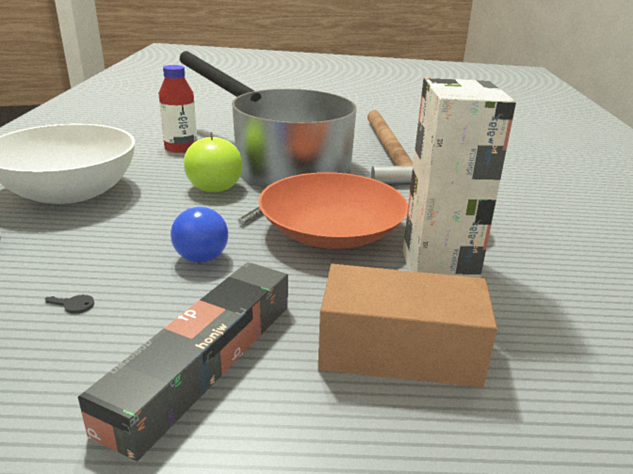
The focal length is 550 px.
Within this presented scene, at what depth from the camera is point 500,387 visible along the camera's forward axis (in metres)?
0.42

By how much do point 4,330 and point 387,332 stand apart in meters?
0.32

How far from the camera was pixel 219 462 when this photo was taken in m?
0.36

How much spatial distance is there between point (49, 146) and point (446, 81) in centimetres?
53.0

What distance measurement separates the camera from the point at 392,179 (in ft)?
2.47

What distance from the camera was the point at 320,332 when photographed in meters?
0.42

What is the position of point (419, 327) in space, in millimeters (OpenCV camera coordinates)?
(77, 67, 404)

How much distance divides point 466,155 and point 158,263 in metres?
0.32

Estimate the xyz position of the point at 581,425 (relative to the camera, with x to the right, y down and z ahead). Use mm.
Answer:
(194, 138, 391)

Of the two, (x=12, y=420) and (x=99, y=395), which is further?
(x=12, y=420)

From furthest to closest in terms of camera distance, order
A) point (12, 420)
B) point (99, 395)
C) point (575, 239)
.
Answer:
1. point (575, 239)
2. point (12, 420)
3. point (99, 395)

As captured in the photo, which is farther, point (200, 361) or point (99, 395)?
point (200, 361)

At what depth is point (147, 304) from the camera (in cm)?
51.1

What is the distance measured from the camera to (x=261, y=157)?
72.4 cm

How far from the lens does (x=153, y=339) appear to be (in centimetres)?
40.9

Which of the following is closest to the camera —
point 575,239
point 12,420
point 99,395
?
point 99,395

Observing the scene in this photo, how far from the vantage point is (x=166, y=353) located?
0.40 m

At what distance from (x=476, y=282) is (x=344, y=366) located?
5.03 inches

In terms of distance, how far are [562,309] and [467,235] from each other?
4.66 inches

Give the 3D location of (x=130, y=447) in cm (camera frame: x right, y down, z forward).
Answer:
(-11.7, 13.3, 35.7)

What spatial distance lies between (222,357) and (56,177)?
329mm

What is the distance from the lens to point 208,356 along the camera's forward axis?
1.335ft
